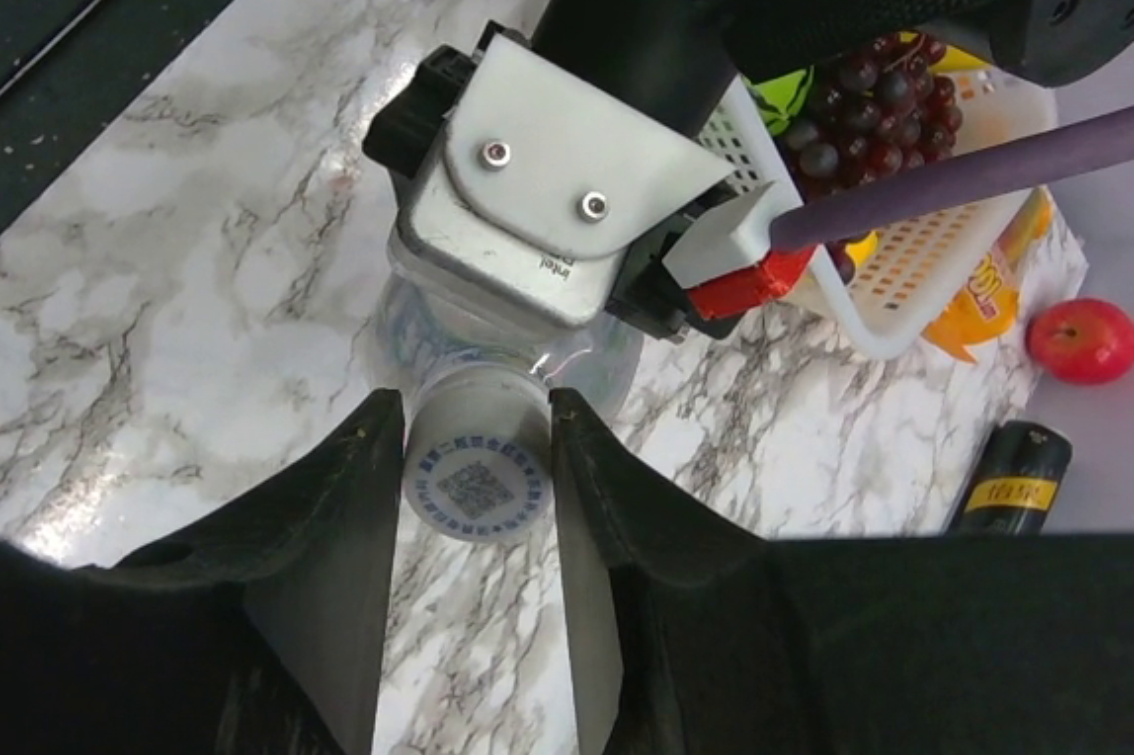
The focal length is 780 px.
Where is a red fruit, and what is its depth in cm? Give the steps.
Pixel: (1083, 336)
Edge pixels: (1080, 299), (1080, 384)
Apparent size = 384 − 299 = 85 px
Physical size ≈ 7.5 cm
Distance from the camera = focal length × physical size ÷ apparent size = 780 × 7.5 ÷ 85 = 68.8 cm
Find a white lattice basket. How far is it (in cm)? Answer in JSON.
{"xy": [925, 257], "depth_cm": 48.8}
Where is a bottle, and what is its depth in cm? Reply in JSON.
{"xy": [473, 380], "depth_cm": 14.2}
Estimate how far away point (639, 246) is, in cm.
14.5
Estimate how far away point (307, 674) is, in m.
0.081
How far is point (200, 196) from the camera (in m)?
0.354
